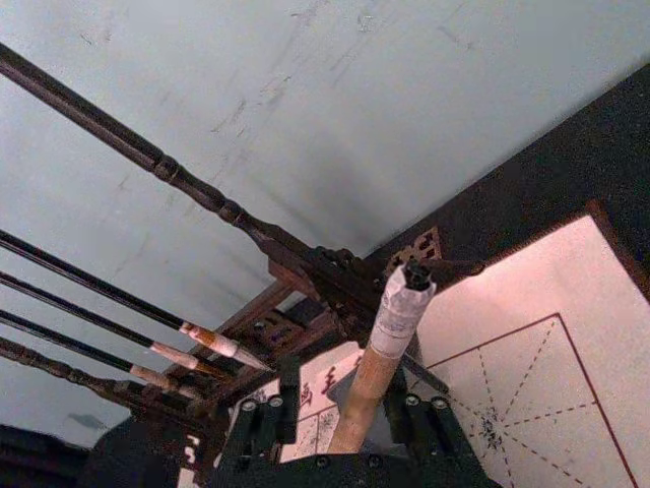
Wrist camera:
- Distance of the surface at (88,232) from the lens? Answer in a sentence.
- The camera is 40.9 cm from the surface at (88,232).
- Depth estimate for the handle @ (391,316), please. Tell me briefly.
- About 13.0 cm from the camera.
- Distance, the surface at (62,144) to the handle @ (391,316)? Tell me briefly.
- About 33.6 cm apart.
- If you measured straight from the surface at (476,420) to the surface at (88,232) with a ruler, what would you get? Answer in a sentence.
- I'd say 39.2 cm.
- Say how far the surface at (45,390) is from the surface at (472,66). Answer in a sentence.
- I get 81.1 cm.
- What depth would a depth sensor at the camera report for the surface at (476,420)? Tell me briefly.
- Estimated at 22.5 cm.
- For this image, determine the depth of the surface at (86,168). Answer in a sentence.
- I'd say 35.2 cm.
